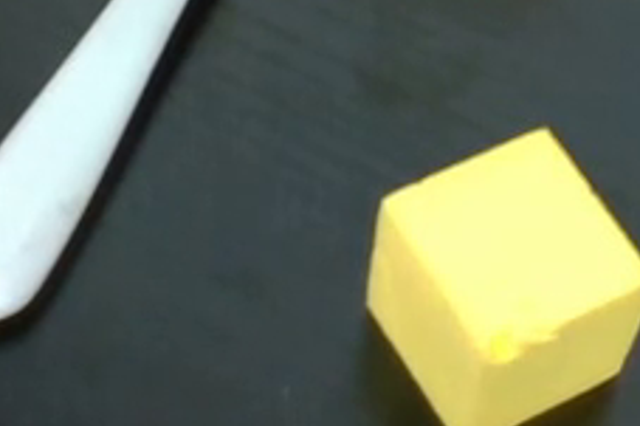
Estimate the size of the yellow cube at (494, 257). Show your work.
Real span ≈ 4.8 cm
Endpoints: (449, 168), (567, 402)
Apparent span = √((567 − 449)² + (402 − 168)²) = 262 px
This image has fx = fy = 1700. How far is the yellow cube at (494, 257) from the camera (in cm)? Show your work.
Distance = focal length × real span / apparent span = 1700 × 4.8 / 262 = 31.1 cm
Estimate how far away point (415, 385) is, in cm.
31.3
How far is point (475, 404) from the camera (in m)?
0.29
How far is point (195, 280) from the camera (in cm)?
32.4
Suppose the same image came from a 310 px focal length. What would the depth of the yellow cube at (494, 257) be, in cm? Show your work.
Distance = focal length × real span / apparent span = 310 × 4.8 / 262 = 5.7 cm
